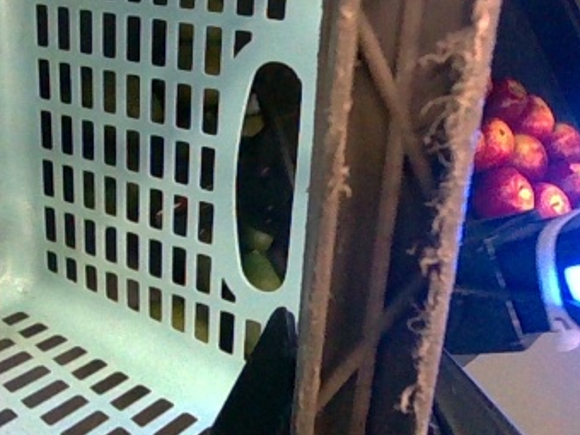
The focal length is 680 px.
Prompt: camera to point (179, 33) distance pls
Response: Maybe 28.5 cm.

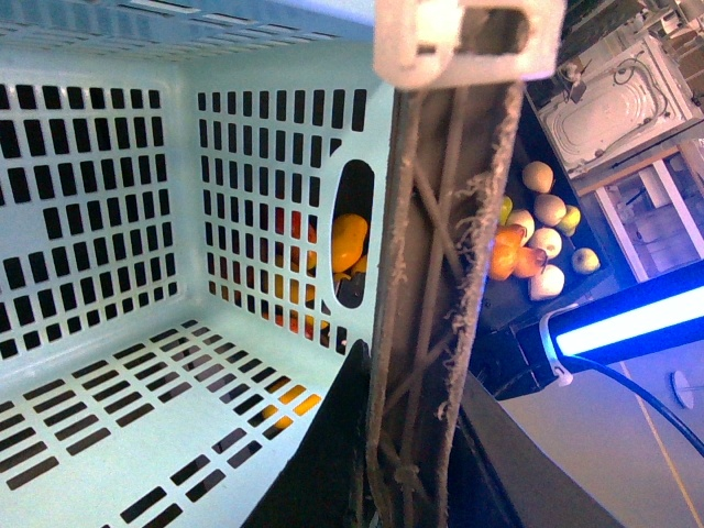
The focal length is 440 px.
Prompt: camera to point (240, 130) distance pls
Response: Maybe 30.5 cm.

